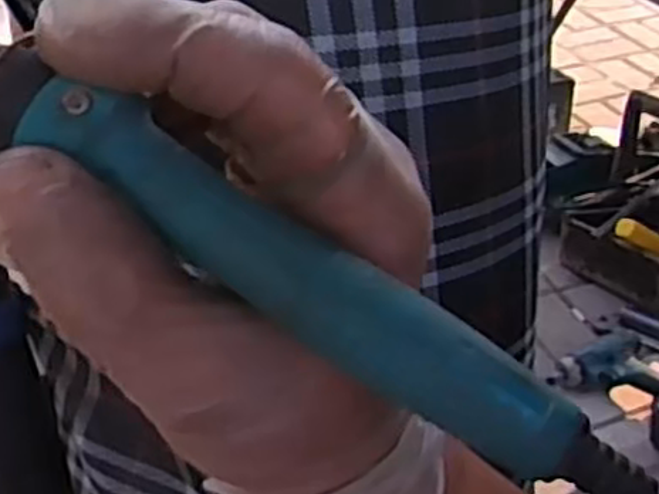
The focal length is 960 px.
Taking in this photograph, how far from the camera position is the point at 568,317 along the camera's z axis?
1.525 meters

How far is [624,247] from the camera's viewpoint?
1.483 metres

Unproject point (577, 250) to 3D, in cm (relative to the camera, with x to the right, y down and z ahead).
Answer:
(41.8, 0.6, 158.8)

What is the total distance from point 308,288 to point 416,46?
0.542 ft

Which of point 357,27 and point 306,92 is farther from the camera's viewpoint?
point 357,27

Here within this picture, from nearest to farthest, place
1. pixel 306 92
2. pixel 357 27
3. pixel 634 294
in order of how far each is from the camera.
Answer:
pixel 306 92 → pixel 357 27 → pixel 634 294

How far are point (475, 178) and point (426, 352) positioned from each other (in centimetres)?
18.0

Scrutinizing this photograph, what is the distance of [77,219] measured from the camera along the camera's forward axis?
0.554 ft

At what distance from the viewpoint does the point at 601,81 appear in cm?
213.5

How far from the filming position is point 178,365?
0.180 meters

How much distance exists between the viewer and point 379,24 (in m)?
0.314

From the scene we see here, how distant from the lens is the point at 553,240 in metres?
1.605

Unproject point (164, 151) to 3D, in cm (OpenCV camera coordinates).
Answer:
(-3.1, -1.8, 18.3)

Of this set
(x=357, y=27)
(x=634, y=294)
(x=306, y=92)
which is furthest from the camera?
(x=634, y=294)

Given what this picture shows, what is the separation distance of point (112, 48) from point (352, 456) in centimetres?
10.5

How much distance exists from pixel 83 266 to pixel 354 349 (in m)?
0.051

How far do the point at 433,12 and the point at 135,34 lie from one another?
0.557 ft

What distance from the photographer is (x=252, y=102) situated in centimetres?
17.5

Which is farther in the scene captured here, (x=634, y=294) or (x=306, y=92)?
(x=634, y=294)

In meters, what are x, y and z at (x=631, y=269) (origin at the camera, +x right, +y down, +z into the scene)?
(0.479, 0.035, 1.490)

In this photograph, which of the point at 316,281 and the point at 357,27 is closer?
the point at 316,281

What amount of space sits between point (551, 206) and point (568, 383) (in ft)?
1.262

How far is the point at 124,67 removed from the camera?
6.81 inches
